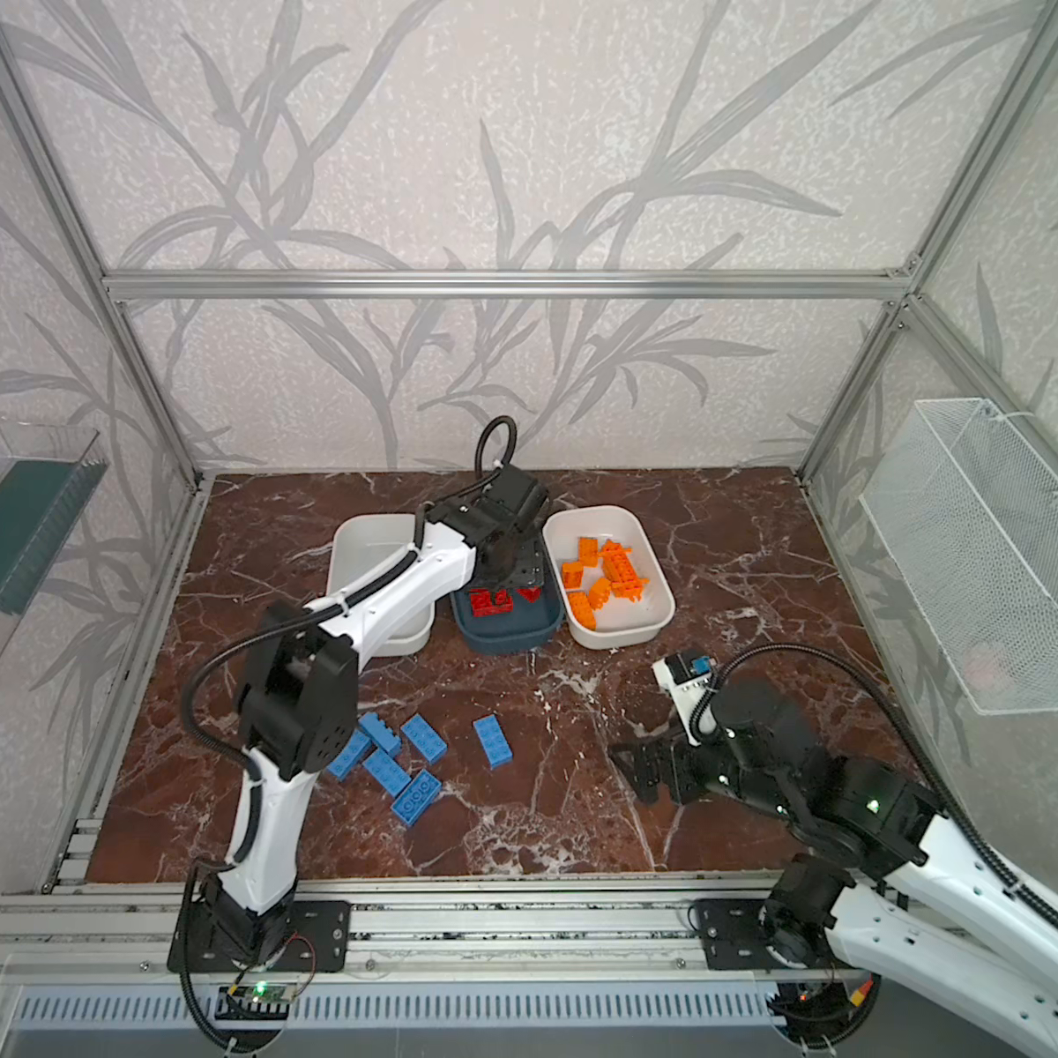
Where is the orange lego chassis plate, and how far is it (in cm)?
(620, 570), 103.5 cm
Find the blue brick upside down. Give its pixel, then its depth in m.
(413, 801), 0.835 m
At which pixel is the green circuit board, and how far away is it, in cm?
(260, 999), 72.0 cm
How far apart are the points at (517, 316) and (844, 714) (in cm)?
76.6
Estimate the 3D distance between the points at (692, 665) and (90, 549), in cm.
86.1
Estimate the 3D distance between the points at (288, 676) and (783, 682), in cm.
74.4
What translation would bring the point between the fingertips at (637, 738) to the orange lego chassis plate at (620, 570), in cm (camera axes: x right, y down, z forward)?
4.5, -17.6, 28.4
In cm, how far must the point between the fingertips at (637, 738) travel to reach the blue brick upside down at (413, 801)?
30.0
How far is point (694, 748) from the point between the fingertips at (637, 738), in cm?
10.4
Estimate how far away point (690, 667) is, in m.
0.660
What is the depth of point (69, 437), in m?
0.884
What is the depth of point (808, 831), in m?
0.527
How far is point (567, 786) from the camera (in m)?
0.864
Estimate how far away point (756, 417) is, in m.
1.189
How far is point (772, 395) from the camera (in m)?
1.150
